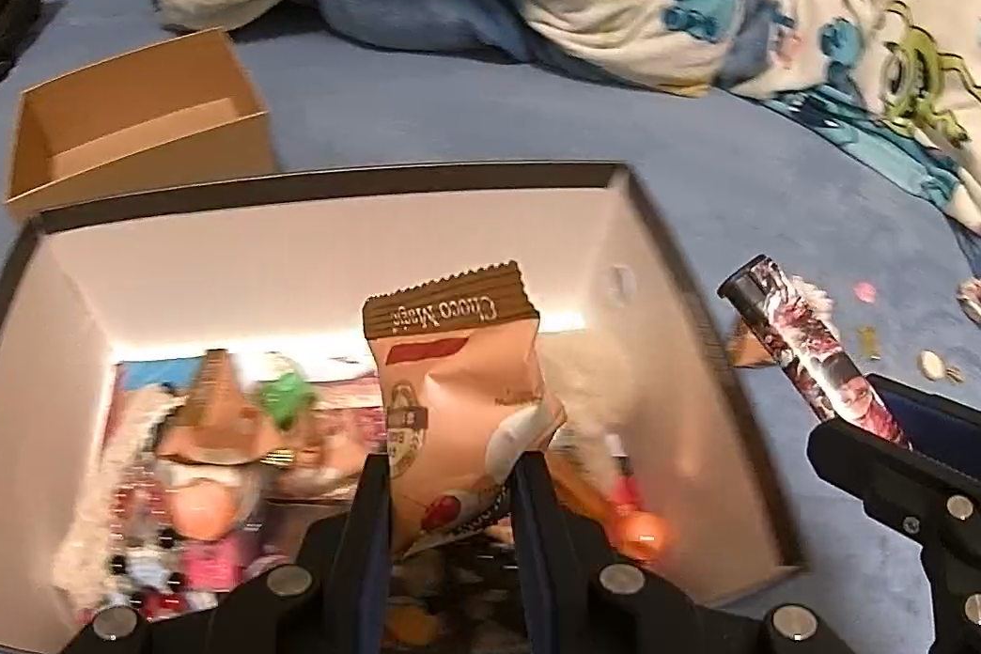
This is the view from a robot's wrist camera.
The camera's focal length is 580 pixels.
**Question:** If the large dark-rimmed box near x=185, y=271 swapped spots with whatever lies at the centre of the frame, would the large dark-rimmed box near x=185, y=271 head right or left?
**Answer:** right

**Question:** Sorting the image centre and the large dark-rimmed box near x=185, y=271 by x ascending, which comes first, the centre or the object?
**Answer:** the object

